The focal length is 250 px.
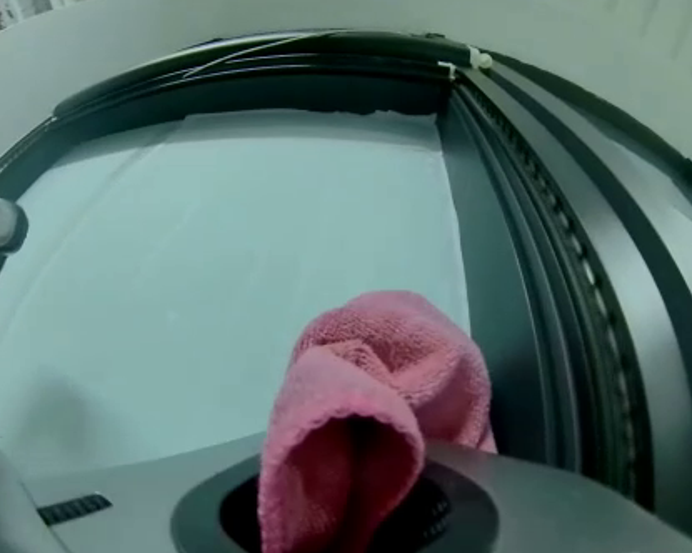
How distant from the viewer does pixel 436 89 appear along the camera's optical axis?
0.289 m

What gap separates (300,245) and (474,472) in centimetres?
16.4

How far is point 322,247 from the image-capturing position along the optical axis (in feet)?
0.593

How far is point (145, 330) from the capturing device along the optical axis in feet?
0.449

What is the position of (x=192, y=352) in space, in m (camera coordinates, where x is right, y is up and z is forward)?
(-0.091, -0.043, 0.130)

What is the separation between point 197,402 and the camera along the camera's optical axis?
0.114 metres

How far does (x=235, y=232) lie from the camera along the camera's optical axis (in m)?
0.190

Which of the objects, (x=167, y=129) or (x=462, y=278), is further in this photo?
(x=167, y=129)

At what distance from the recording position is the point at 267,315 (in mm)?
147

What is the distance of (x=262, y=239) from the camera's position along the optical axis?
185 mm

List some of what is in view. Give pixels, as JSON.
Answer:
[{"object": "pink cloth", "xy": [372, 395]}]

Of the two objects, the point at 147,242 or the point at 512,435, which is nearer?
the point at 512,435

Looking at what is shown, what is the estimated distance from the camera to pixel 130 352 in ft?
0.418

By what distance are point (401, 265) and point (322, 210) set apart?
8.1cm

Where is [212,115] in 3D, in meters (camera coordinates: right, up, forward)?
(-0.218, 0.271, 0.359)

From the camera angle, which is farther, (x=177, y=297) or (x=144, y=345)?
(x=177, y=297)

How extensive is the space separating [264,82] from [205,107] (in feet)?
0.385

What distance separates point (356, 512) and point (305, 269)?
0.452 ft
